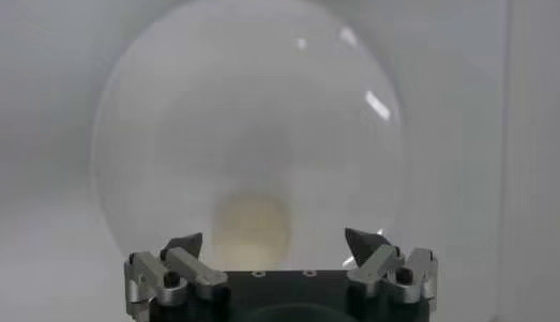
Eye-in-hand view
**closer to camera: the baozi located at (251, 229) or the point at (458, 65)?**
the baozi located at (251, 229)

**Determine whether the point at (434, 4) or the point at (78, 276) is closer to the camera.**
the point at (78, 276)

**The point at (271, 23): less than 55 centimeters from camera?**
yes

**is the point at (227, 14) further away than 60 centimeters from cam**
no

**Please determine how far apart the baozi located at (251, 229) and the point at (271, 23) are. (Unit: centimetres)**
20.3 centimeters

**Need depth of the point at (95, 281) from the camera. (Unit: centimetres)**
30.9 centimeters

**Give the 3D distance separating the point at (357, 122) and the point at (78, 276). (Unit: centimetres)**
31.1 centimeters

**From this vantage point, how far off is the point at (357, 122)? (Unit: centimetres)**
38.5 centimeters

